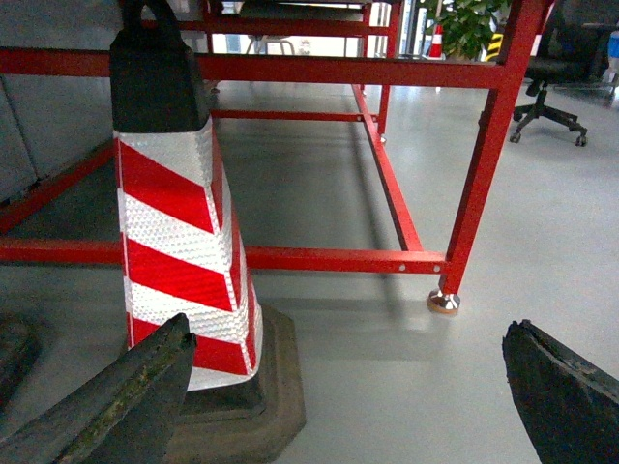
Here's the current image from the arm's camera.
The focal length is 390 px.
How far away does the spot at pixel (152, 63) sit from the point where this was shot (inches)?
17.0in.
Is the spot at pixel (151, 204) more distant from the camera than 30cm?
Yep.
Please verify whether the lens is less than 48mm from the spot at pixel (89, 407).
Nope.
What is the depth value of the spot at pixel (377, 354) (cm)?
82.1cm.
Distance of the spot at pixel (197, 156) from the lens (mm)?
477mm.
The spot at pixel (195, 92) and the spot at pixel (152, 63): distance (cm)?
5.5cm.
